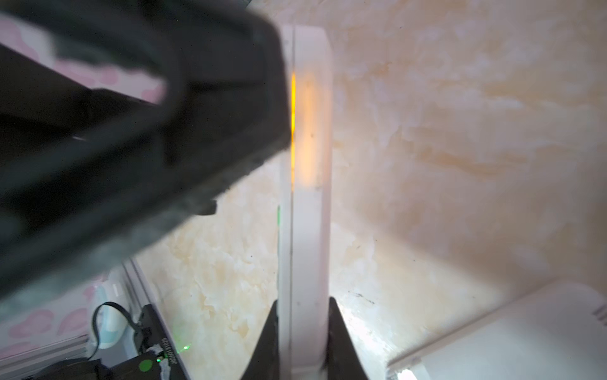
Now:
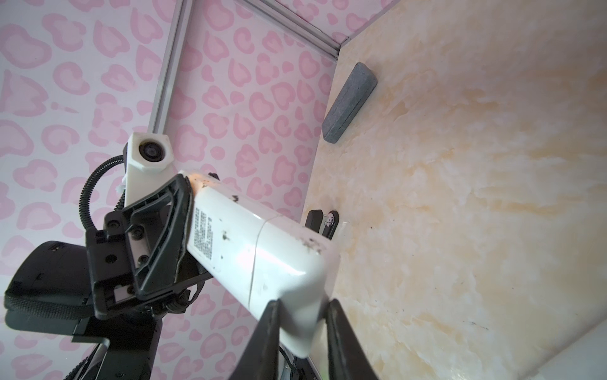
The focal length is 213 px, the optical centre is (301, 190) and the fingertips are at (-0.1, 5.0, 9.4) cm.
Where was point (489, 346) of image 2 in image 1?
[370, 321]
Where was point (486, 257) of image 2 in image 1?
[393, 219]
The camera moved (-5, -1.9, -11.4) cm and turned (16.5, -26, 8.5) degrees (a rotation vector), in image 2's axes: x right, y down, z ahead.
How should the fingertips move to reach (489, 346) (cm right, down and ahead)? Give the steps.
Same point in image 1: (370, 321)
Lens distortion: small
Corrected for the turn = (370, 321) rotated by (-16.5, 26, -8.5) degrees = (612, 490)
Shift in y = 490 − 346 = 144 px
Pixels from centre = 490 − 190 = 300 px
Depth = (focal length × move down − pixels from centre × move ahead) ÷ shift = (213 × (-1.9) − 300 × (-11.4)) ÷ 144 = (-404.7 − (-3420)) ÷ 144 = 3015.3 ÷ 144 = 20.9 cm
Right of the camera ≈ 18.6 cm
Down from the camera ≈ 14.3 cm
Offset = (right, down, depth) − fingertips = (18.6, 14.3, 20.9) − (-0.1, 5.0, 9.4) = (18.7, 9.3, 11.5) cm
Between the fingers? no
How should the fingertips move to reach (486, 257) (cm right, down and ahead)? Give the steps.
Same point in image 1: (393, 219)
Lens distortion: small
Corrected for the turn = (393, 219) rotated by (-16.5, 26, -8.5) degrees = (582, 284)
Shift in x = 582 − 486 = 96 px
Pixels from centre = 582 − 301 = 281 px
Depth = (focal length × move right − pixels from centre × move ahead) ÷ shift = (213 × (-5) − 281 × (-11.4)) ÷ 96 = (-1065 − (-3203.4)) ÷ 96 = 2138.4 ÷ 96 = 22.3 cm
Right of the camera ≈ 19.4 cm
Down from the camera ≈ 6.6 cm
Offset = (right, down, depth) − fingertips = (19.4, 6.6, 22.3) − (-0.1, 5.0, 9.4) = (19.5, 1.6, 12.9) cm
Between the fingers? no
